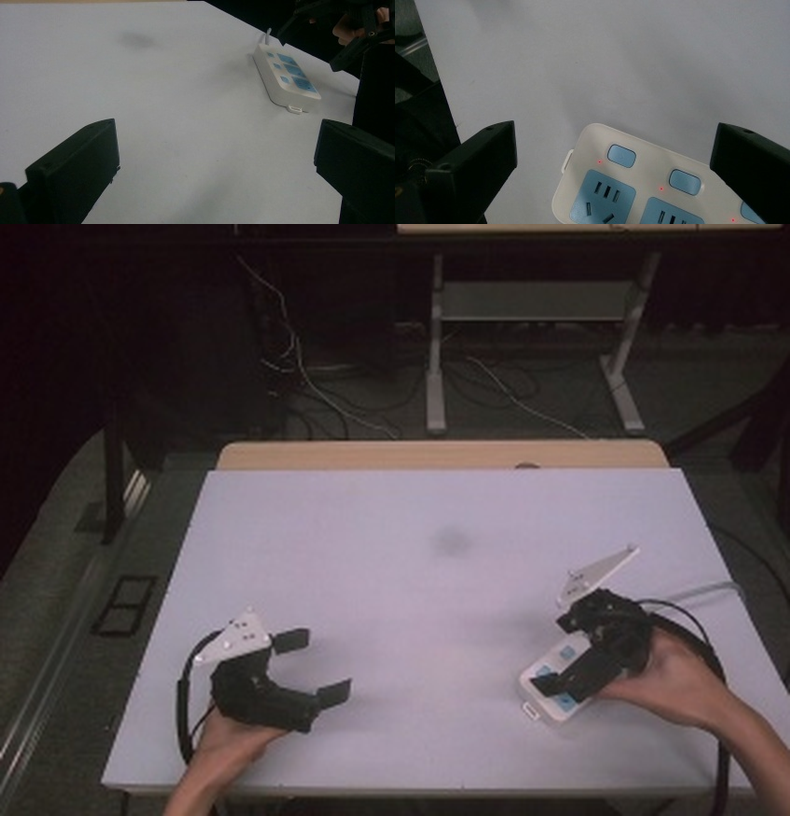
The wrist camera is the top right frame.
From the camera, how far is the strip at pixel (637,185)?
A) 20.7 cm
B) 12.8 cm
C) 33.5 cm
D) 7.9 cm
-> B
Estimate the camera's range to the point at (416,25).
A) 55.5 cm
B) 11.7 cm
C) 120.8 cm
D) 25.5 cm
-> C
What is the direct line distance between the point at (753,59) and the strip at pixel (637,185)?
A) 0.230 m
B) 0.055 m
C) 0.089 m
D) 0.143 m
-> D
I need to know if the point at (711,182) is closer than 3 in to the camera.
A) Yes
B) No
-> B
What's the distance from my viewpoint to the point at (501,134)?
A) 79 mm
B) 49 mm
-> A
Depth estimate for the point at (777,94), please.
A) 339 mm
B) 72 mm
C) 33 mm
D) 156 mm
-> D
